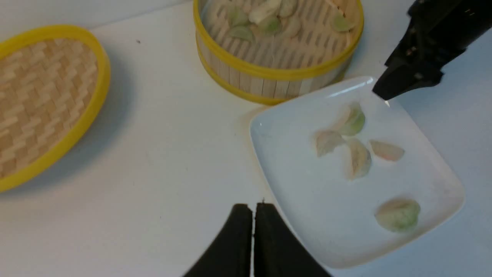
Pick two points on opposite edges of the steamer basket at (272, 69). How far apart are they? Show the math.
Actual size ≈ 23.1 cm
Opposite edges: (198, 52), (353, 52)
Size in the image = 353 - 198 = 155 px
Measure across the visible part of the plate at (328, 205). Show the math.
Actual size ≈ 23.8 cm
Opposite edges: (316, 92), (396, 248)
Size in the image = sqrt((396 - 316)^2 + (248 - 92)^2) = 175 px
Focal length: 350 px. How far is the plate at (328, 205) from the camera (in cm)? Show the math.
Distance = focal length * actual size / size in the image = 350 * 23.8 / 175 = 47.6 cm
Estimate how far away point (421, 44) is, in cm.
34.3
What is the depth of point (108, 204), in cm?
43.7
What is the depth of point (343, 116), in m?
0.518
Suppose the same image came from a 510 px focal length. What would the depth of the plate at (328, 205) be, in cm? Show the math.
Distance = focal length * actual size / size in the image = 510 * 23.8 / 175 = 69.4 cm
